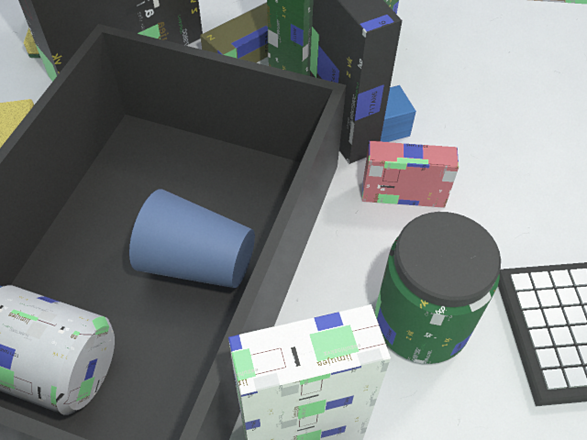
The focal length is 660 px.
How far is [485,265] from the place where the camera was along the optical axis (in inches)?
19.86

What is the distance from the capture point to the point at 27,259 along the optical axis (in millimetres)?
638

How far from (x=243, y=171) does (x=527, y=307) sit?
0.315m

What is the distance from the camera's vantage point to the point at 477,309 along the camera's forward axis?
0.505 metres

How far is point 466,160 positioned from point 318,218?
0.181 meters

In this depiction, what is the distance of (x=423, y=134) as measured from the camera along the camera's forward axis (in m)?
0.742

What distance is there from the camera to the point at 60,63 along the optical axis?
719 millimetres

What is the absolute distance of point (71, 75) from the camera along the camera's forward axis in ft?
2.039

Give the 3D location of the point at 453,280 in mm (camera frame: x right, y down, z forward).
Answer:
(121, 45, 497)

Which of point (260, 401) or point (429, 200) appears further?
point (429, 200)

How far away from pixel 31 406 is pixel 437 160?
0.426 meters

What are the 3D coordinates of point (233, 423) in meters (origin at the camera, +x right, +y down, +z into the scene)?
(-0.050, 0.168, 0.543)

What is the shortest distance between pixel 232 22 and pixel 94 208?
28.4 centimetres

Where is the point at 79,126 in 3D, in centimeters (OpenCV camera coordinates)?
(-21.6, -9.4, 66.1)

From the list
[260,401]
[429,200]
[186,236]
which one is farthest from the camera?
[429,200]

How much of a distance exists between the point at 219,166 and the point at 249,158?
0.034 meters

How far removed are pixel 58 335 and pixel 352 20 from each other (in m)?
0.361

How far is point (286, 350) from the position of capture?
40.5cm

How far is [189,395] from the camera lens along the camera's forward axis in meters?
0.564

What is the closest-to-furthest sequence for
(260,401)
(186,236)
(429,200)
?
(260,401) < (186,236) < (429,200)

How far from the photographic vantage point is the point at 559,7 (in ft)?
2.861
